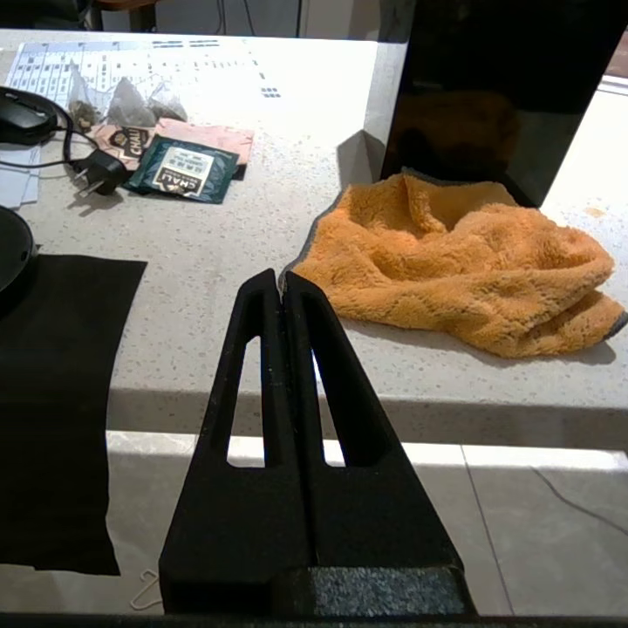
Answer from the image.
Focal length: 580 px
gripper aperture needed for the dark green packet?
2.9in
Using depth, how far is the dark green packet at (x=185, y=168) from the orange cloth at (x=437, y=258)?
8.4in
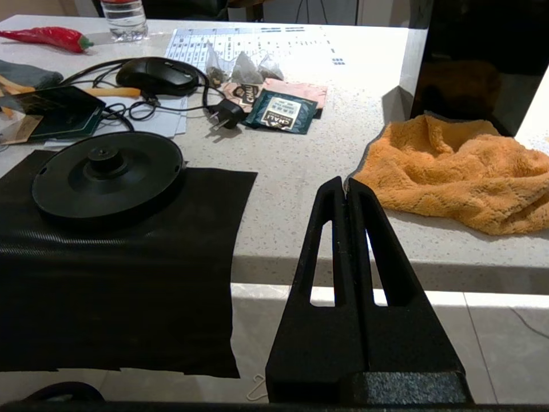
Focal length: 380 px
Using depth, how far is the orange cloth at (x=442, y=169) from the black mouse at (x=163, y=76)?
14.8in
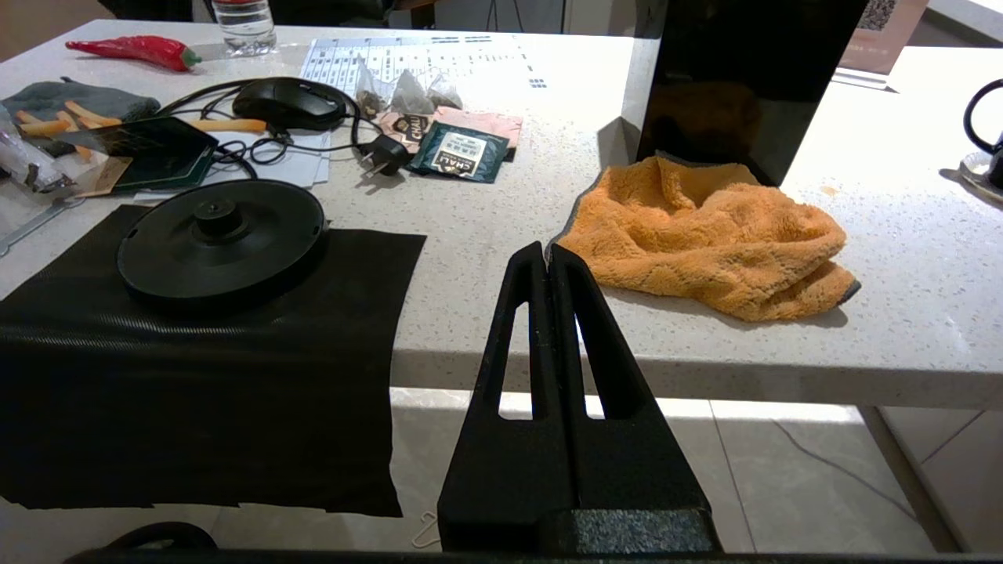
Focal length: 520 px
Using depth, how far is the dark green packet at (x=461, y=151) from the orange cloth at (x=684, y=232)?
8.3in
